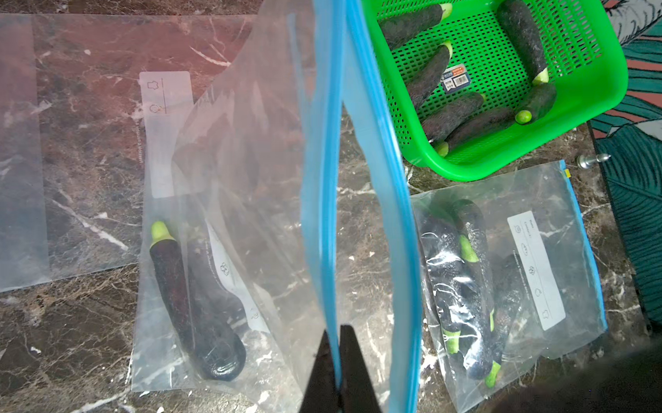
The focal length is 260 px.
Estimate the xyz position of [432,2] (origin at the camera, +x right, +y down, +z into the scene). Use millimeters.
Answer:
(148, -276, 358)

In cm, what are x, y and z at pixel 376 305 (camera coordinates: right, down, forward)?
(5.9, 11.8, 34.0)

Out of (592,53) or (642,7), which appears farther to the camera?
(642,7)

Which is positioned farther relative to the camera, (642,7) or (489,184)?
(642,7)

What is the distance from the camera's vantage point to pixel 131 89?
0.298 metres

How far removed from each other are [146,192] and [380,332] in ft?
1.031

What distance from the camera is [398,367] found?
0.102m

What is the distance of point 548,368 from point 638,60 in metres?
0.528

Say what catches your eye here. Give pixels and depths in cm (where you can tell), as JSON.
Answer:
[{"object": "empty bag", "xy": [73, 147], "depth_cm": 28.1}, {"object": "single eggplant", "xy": [198, 308], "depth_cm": 28.4}, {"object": "open bag", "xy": [263, 127]}]

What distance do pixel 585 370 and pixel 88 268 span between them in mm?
670

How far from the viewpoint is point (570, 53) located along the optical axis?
1.291ft

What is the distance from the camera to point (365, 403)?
6.4 cm

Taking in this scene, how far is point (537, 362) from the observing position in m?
0.384

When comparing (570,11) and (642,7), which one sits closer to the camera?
(570,11)

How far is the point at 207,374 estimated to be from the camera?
0.939 ft

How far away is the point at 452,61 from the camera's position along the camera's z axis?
39.6 cm

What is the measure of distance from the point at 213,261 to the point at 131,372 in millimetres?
125

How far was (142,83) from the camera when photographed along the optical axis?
301mm
